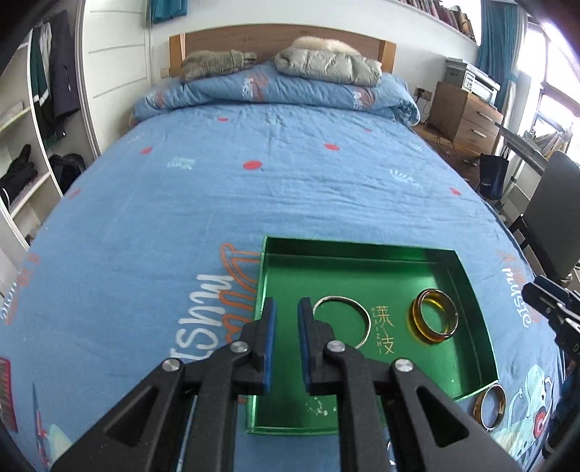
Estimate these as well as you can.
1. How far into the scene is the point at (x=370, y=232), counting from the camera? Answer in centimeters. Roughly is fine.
34 cm.
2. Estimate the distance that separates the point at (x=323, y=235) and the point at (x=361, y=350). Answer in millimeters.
My estimate is 175 mm.
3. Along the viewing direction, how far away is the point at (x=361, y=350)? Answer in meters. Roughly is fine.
That's 0.21 m.
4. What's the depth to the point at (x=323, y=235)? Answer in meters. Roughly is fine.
Maybe 0.33 m.
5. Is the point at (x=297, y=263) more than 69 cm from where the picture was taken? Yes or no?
No
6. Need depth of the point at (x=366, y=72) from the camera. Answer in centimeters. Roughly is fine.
Maybe 81 cm.
